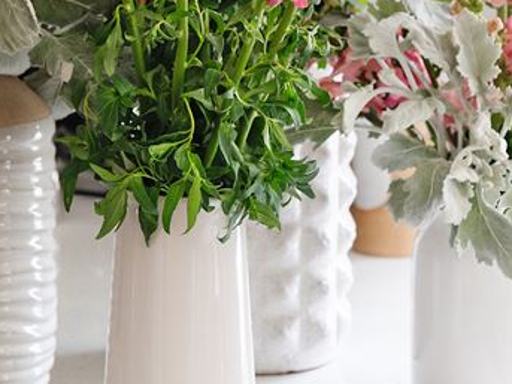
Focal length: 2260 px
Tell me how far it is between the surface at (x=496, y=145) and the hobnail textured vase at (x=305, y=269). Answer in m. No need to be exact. Approximately 0.3 m
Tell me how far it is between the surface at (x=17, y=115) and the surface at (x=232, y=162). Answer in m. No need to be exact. Approximately 0.2 m
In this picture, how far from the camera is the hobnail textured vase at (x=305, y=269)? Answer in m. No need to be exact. Approximately 2.0 m
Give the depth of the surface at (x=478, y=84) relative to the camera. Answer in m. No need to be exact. Approximately 1.8 m
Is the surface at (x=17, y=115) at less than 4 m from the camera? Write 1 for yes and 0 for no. 1
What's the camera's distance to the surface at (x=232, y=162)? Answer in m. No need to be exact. Approximately 1.7 m
